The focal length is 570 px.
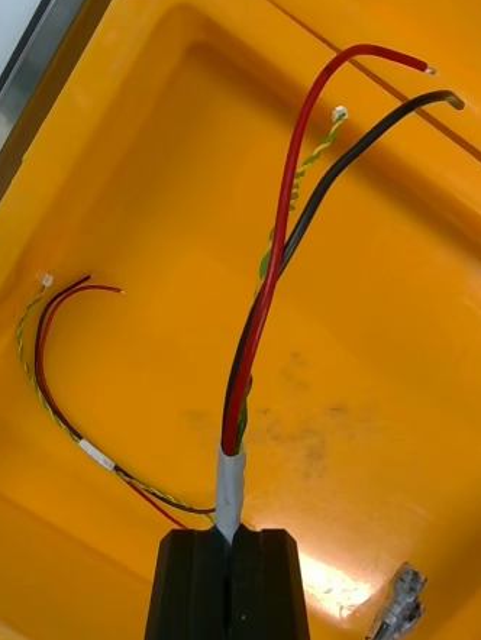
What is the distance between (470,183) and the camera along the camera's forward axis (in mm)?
199

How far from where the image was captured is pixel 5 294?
0.236m

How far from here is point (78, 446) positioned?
318 millimetres

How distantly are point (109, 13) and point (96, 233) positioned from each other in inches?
4.52

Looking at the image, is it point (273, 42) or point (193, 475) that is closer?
point (273, 42)

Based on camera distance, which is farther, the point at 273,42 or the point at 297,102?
the point at 297,102

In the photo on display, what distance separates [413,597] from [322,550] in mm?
59

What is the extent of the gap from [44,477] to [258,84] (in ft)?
0.786

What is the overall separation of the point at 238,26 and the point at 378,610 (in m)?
0.327

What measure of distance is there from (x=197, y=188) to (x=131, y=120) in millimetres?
43

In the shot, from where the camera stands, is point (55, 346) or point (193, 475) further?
point (193, 475)

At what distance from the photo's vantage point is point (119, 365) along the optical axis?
299mm

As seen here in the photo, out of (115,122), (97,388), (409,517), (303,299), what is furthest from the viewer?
(409,517)

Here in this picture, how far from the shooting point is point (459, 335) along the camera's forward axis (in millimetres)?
288

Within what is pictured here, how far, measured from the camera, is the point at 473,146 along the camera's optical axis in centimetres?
19.5

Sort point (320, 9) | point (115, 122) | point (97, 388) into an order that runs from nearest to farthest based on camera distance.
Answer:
point (320, 9)
point (115, 122)
point (97, 388)

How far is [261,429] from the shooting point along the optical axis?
310mm

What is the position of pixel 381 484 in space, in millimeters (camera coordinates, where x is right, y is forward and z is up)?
(77, 320, -89)

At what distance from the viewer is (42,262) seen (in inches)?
10.79

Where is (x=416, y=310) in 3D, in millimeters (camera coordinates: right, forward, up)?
(87, 284, 5)

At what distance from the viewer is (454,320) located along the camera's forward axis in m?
0.286

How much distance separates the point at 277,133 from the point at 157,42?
0.250ft

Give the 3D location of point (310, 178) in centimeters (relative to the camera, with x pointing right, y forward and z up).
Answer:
(3.3, 26.1, 6.6)
